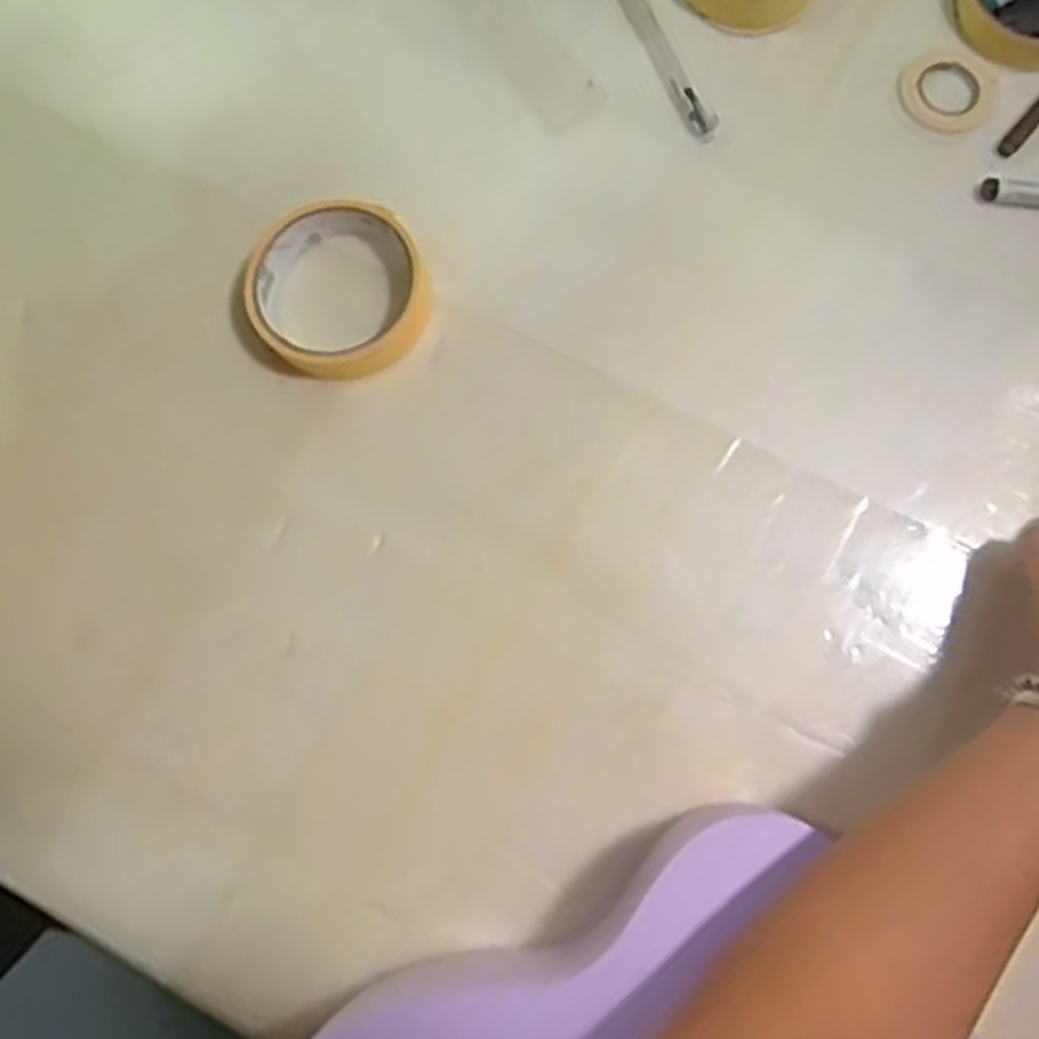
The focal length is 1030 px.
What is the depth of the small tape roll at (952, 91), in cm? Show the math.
Edges: (897, 94), (993, 94)
Actual span ≈ 5.4 cm
Span in pixels = 993 − 897 = 96 px
Depth = focal length × actual span ÷ span in pixels = 1030 × 5.4 ÷ 96 = 57.9 cm
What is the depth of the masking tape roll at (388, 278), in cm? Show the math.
Edges: (238, 290), (430, 290)
Actual span ≈ 9.8 cm
Span in pixels = 430 − 238 = 192 px
Depth = focal length × actual span ÷ span in pixels = 1030 × 9.8 ÷ 192 = 52.6 cm
